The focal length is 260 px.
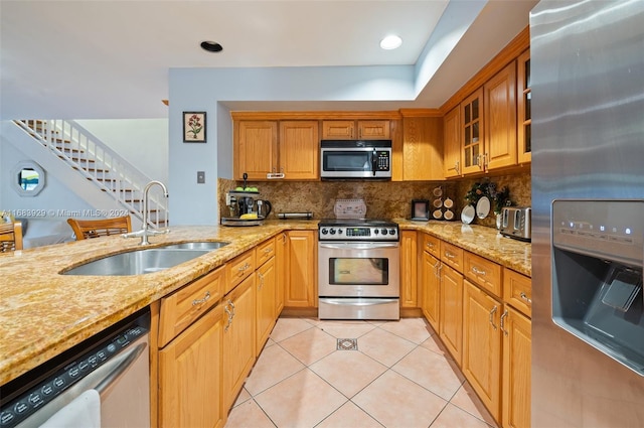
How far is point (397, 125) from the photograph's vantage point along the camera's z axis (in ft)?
9.32

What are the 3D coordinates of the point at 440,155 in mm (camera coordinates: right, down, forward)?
(1255, -620, 2803)

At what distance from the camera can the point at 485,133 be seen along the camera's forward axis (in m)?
1.95

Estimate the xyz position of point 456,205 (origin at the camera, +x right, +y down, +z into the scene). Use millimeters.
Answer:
(1544, -93, 3033)

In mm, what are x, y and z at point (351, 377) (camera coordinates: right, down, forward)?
(191, 1046, 1694)

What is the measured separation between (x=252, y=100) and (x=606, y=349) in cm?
271

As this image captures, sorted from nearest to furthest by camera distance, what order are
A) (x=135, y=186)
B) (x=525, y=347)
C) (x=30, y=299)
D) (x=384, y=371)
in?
(x=30, y=299) < (x=525, y=347) < (x=384, y=371) < (x=135, y=186)

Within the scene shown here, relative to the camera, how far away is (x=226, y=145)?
273 cm

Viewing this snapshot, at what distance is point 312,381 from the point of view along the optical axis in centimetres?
166

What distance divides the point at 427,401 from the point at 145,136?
675cm

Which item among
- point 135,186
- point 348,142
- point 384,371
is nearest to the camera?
point 384,371

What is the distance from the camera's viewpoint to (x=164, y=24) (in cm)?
188

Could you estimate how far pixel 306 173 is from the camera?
285 cm

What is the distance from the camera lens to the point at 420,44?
2.10 metres

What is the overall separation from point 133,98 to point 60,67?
2.40 feet

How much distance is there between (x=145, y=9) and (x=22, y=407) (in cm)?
222

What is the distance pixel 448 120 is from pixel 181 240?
260 centimetres

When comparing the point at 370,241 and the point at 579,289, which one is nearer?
the point at 579,289

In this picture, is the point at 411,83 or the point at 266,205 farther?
the point at 266,205

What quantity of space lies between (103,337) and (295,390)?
4.17ft

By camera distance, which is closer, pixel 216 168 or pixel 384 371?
pixel 384 371

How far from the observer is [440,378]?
1.68 meters

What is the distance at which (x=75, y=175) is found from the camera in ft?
15.3
